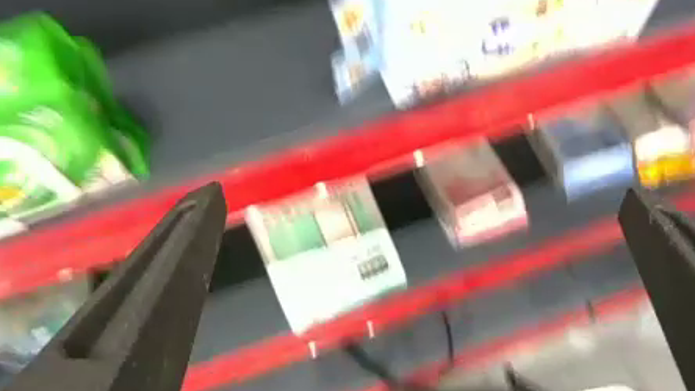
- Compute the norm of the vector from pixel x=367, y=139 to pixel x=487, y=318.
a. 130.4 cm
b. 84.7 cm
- b. 84.7 cm
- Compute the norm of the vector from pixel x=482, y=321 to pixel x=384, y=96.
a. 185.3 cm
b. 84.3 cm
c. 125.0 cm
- b. 84.3 cm
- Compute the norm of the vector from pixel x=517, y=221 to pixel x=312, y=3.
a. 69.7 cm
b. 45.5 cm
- b. 45.5 cm
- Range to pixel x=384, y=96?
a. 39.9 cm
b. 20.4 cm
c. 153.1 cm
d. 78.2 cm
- a. 39.9 cm
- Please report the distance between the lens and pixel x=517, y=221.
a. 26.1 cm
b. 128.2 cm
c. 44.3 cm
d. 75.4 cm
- d. 75.4 cm
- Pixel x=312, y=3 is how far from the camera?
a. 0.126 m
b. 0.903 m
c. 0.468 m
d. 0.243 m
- c. 0.468 m
